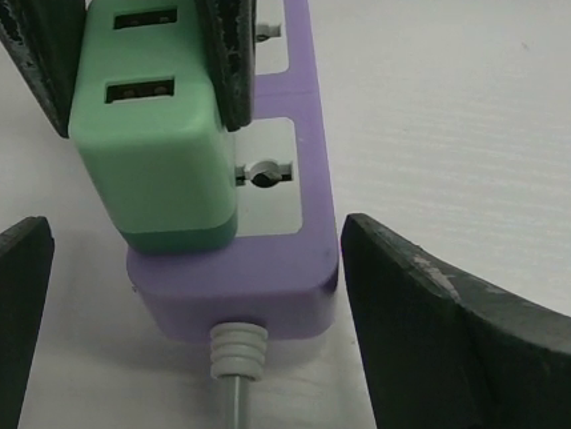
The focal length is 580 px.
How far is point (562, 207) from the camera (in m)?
0.175
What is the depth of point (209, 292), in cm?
12.6
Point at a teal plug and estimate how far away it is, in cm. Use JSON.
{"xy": [151, 139], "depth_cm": 9.5}
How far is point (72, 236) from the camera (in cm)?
18.7
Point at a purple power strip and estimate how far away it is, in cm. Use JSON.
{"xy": [260, 283], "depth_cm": 12.6}
